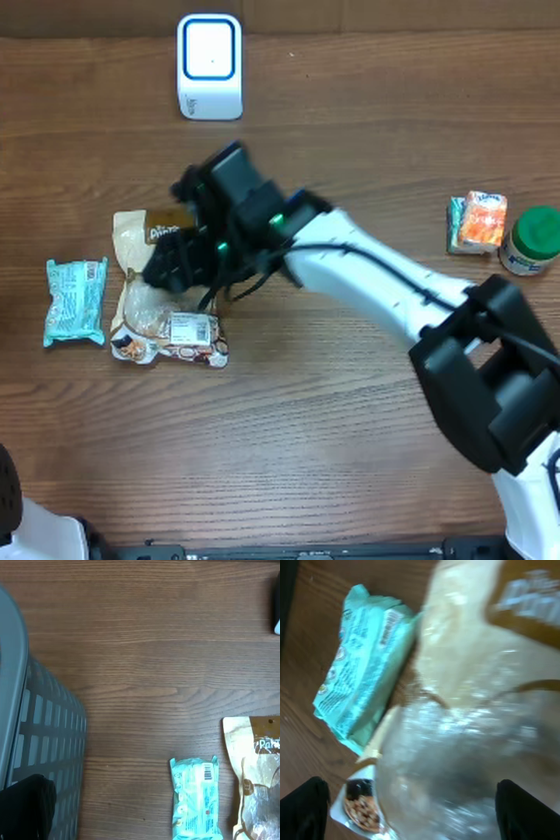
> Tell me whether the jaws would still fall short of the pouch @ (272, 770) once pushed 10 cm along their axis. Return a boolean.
true
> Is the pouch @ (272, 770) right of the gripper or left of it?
right
